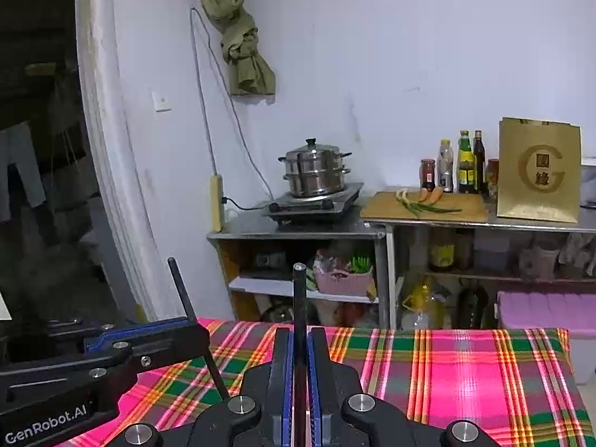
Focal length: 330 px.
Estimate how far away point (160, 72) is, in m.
1.07
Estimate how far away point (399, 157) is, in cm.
139.7
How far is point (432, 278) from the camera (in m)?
1.44
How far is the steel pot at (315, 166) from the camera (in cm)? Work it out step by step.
Actual size ~ 22.8 cm
Edges: (286, 172), (342, 163)
Size in pixels = sqrt((342 - 286)**2 + (172 - 163)**2) = 57 px
Depth = focal length * actual size / size in pixels = 330 * 22.8 / 57 = 132.0 cm
